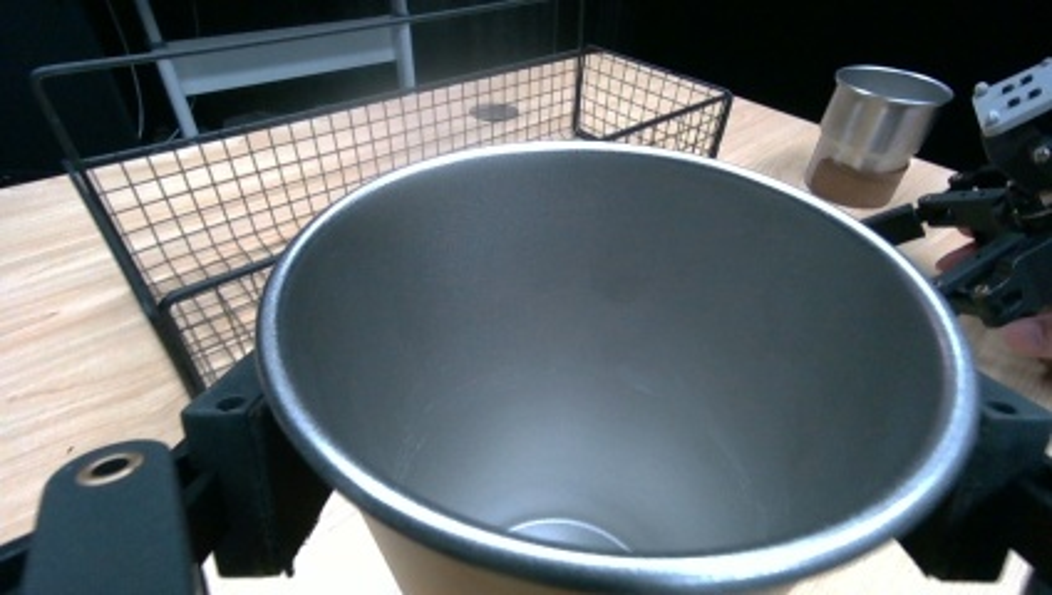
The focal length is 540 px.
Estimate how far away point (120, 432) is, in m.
0.236
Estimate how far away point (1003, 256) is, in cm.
25.5
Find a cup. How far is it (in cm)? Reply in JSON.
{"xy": [596, 360], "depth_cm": 11.8}
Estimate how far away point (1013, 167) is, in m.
0.254
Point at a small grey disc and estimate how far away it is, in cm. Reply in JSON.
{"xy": [494, 112], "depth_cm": 53.3}
